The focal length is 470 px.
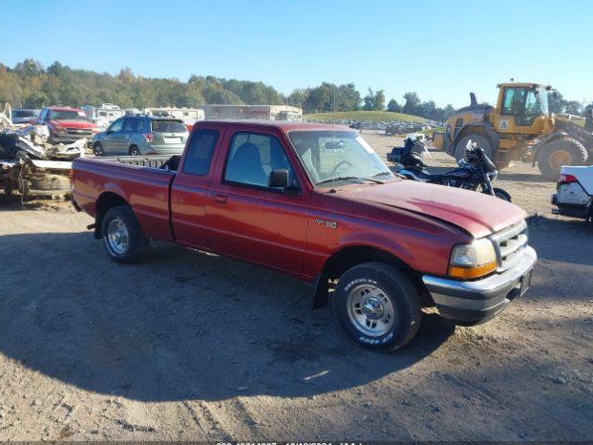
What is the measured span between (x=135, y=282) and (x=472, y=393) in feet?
12.7

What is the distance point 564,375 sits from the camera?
3.64 m

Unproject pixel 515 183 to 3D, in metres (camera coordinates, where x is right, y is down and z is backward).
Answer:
(6.95, -1.23, -14.95)

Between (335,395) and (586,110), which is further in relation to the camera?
(586,110)

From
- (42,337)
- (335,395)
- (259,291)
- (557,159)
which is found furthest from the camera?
(557,159)

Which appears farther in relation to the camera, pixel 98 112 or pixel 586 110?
pixel 98 112

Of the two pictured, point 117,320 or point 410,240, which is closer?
point 410,240

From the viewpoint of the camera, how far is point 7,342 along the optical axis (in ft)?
13.4

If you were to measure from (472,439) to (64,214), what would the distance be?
859 centimetres

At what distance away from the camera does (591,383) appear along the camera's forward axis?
352cm

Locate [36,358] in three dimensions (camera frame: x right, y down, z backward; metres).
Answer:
(-2.11, 1.11, -3.84)

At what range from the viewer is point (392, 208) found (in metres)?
3.84

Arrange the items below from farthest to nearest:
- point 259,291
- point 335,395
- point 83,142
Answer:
1. point 83,142
2. point 259,291
3. point 335,395

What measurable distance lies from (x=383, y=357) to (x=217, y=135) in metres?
2.82

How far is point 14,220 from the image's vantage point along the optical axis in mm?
8620

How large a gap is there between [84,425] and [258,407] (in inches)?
44.1

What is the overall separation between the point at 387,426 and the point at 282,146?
2606mm

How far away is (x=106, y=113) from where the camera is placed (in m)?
38.6

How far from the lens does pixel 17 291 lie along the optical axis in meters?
5.21

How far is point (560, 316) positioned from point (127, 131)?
14.0 meters

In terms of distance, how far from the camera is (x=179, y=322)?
14.8 feet

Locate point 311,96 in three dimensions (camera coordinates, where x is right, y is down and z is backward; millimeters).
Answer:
(269, -2205, -8289)

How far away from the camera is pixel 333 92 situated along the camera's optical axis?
5277mm
